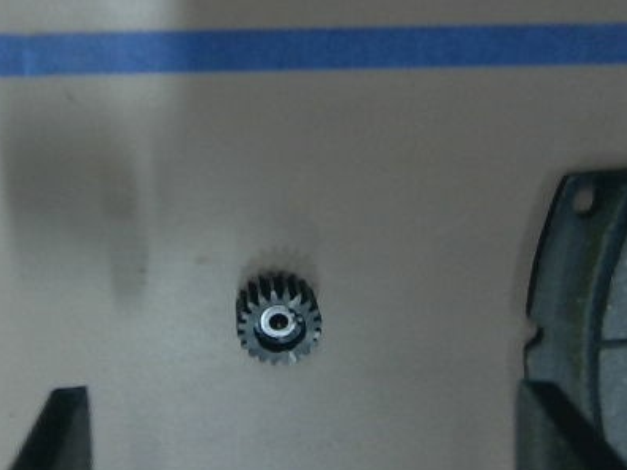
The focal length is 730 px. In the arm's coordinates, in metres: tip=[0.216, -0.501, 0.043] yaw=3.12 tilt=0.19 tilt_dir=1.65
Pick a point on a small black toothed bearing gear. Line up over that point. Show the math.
Small black toothed bearing gear: pixel (277, 307)
Going straight down, the gripper lands at: (285, 312)
Gap right in the picture ~ -0.002 m
Gap up in the picture ~ 0.001 m
Picture right, in the arm's axes = (cos(yaw), sin(yaw)) = (cos(3.12), sin(3.12)) = (-1.000, 0.022)
Picture up, in the arm's axes = (-sin(yaw), cos(yaw)) = (-0.022, -1.000)
Move = gap right * picture right + gap up * picture up = -0.002 * (-1.000, 0.022) + 0.001 * (-0.022, -1.000) = (0.002, -0.001) m
Target = tip + move = (0.216, -0.501) + (0.002, -0.001) = (0.218, -0.502) m
Length of the move = sqrt(0.002**2 + (-0.001)**2) = 0.002 m
Lined up before moving (within 0.02 m)? 0.002 < 0.02, so yes
